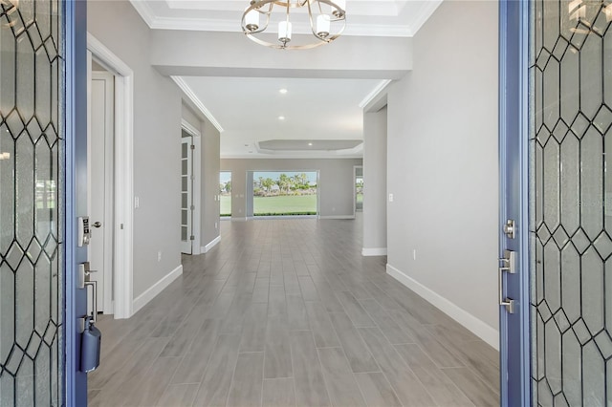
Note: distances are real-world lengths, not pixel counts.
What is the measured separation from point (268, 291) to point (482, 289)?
2258 mm

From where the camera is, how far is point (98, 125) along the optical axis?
3064 mm

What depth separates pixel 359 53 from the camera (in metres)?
3.72

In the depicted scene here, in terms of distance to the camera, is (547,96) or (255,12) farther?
(255,12)

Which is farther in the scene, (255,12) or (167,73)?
(167,73)

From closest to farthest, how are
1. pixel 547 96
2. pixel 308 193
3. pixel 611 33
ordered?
pixel 611 33
pixel 547 96
pixel 308 193

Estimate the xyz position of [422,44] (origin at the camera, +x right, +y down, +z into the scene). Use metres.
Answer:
(1.26, -1.72, 3.52)

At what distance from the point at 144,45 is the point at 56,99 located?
2659mm

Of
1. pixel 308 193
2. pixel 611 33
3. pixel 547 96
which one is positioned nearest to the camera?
pixel 611 33

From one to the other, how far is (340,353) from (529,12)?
2.19 m

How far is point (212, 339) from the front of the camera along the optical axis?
2.57 metres

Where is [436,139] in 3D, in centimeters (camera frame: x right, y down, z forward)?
(131, -64, 326)

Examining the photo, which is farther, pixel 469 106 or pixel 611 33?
pixel 469 106

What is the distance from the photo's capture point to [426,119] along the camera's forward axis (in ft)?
11.4

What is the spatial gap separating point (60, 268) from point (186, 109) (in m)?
4.95

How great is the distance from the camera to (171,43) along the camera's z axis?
11.7 feet

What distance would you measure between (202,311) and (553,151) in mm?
3028

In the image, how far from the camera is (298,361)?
7.32ft

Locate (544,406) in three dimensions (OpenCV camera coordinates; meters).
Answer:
(0.93, 0.79, 1.27)

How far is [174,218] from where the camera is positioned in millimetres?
4391

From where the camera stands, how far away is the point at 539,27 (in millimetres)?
1252

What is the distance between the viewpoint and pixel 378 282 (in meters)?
4.23

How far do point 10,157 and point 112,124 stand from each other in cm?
229
